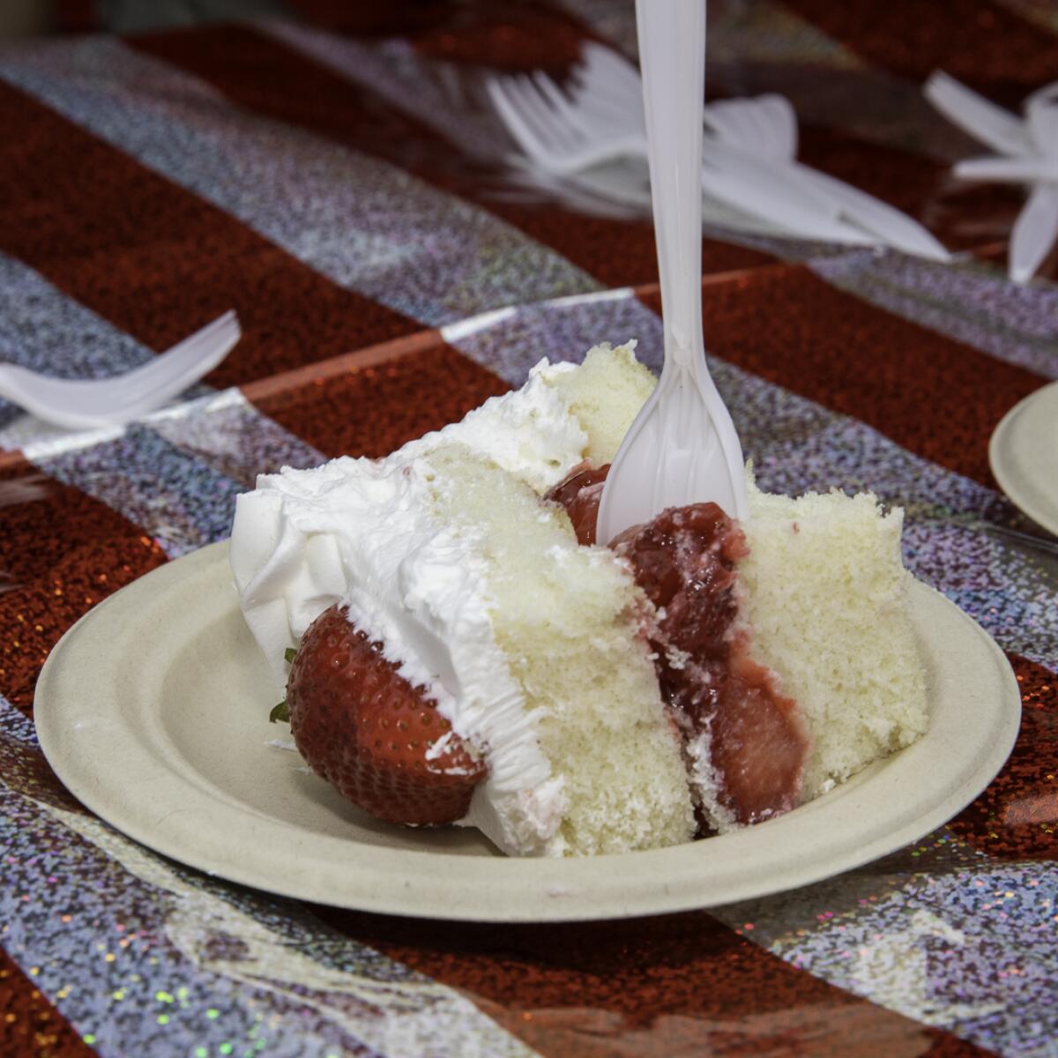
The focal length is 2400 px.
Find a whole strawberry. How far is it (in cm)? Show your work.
Location: (376, 729)
Edge pixels: (301, 638), (454, 820)
Size in the image = √((454 - 301)² + (820 - 638)²) = 238 px
Real size ≈ 4.2 cm
Depth = focal length × real size / size in the image = 2400 × 4.2 / 238 = 42.4 cm
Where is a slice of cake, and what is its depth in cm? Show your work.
Location: (570, 630)
Edge pixels: (237, 583), (920, 683)
Size in the image = √((920 - 237)² + (683 - 583)²) = 690 px
Real size ≈ 12.2 cm
Depth = focal length × real size / size in the image = 2400 × 12.2 / 690 = 42.4 cm
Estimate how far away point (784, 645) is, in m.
0.432
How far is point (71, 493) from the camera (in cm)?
59.0
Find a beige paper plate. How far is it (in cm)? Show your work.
Location: (287, 831)
Edge pixels: (43, 742), (954, 809)
Size in the image = √((954 - 43)² + (809 - 742)²) = 913 px
Real size ≈ 16.1 cm
Depth = focal length × real size / size in the image = 2400 × 16.1 / 913 = 42.3 cm
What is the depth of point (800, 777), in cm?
43.1
